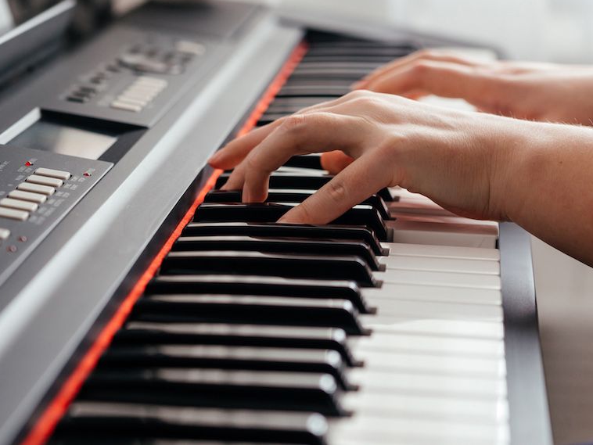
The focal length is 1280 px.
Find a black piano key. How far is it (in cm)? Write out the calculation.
Pixel: (218, 389)
Edge pixels: (85, 384), (340, 393)
Size in the image = sqrt((340 - 85)**2 + (393 - 384)**2) = 255 px
Actual size ~ 7.8 cm
Distance from the camera = focal length * actual size / size in the image = 1280 * 7.8 / 255 = 39.2 cm
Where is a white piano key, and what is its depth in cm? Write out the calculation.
Pixel: (415, 430)
Edge pixels: (328, 430), (508, 434)
Size in the image = sqrt((508 - 328)**2 + (434 - 430)**2) = 180 px
Actual size ~ 5.4 cm
Distance from the camera = focal length * actual size / size in the image = 1280 * 5.4 / 180 = 38.4 cm
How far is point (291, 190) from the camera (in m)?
0.514
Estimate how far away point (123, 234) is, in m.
0.456
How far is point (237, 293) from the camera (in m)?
0.439
